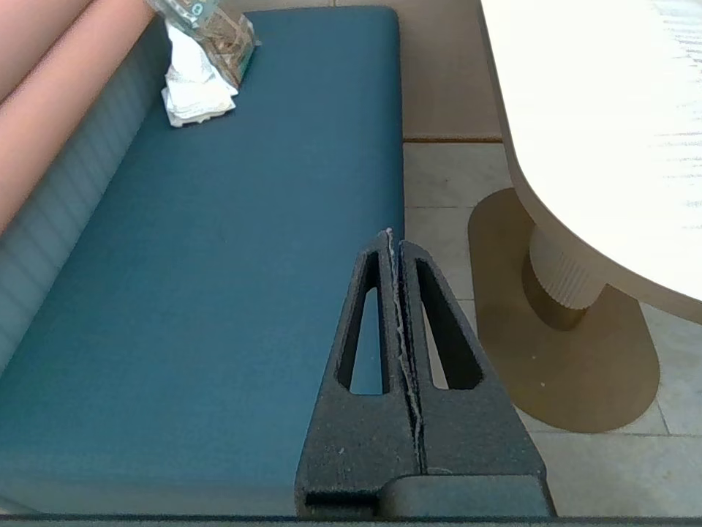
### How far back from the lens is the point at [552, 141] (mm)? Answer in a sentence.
Along the camera's viewing axis, the point at [552, 141] is 385 millimetres out.

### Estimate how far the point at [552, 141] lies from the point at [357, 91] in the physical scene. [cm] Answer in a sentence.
In the real scene, the point at [357, 91] and the point at [552, 141] are separated by 65.8 centimetres, point to point.

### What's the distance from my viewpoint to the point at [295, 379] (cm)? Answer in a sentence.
From where the picture was taken, the point at [295, 379] is about 57.0 centimetres away.

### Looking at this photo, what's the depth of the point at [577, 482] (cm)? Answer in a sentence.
The camera is separated from the point at [577, 482] by 93.9 centimetres.

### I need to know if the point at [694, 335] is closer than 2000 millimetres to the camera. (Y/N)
Y

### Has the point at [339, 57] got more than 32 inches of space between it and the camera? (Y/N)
Y

